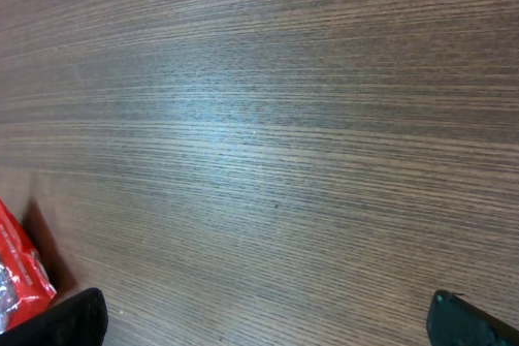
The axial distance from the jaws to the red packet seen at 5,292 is 5.2 inches.
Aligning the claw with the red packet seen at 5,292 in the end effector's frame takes 8.3 inches left and 4.7 inches down.
